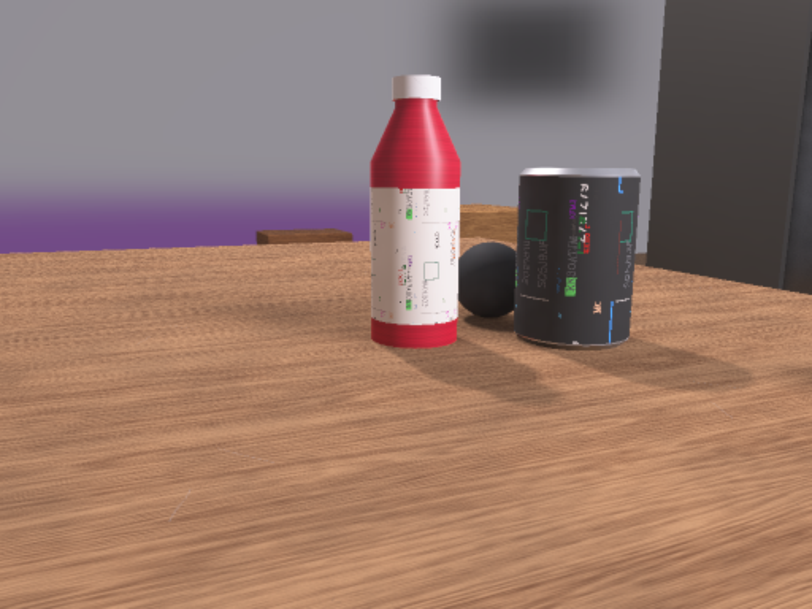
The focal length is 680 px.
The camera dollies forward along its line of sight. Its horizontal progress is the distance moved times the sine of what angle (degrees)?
79
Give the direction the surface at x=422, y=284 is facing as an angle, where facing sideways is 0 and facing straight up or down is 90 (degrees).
0
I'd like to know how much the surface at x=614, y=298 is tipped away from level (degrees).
90
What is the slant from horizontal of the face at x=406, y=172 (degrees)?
90
